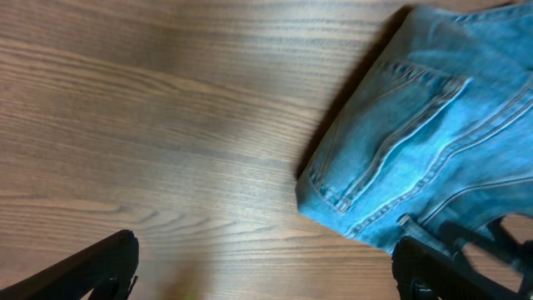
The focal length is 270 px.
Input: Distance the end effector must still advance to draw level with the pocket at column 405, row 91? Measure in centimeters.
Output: Approx. 15.5 cm.
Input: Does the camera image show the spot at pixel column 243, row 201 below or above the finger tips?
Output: Above.
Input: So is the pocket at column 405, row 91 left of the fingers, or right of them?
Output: Right.
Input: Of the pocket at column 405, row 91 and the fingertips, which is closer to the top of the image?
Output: The pocket at column 405, row 91.
